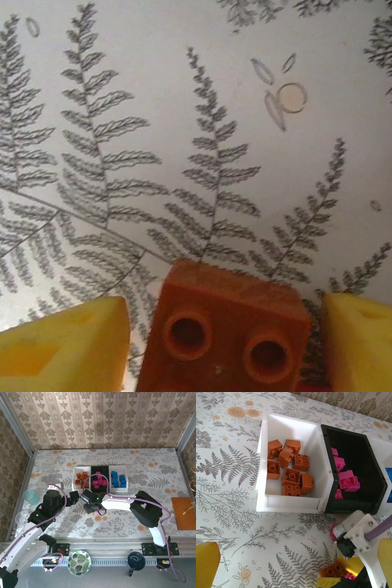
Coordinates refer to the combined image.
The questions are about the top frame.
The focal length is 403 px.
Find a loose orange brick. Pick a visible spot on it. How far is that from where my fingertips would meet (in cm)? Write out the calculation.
Where the fingertips would meet: pixel (225, 315), depth ≈ 9.3 cm
Loose orange brick: pixel (227, 332), depth ≈ 8.0 cm
Ahead = object depth - fingertip depth = 8.0 - 9.3 = -1.3 cm
Right of the fingertips ≈ 0.0 cm
Down from the fingertips ≈ -0.2 cm
Straight-line distance = √(ahead² + right² + down²) = √((-1.3)² + 0.0² + (-0.2)²) = 1.3 cm
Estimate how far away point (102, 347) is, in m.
0.08
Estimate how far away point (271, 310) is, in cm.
8.0
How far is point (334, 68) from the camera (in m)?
0.10
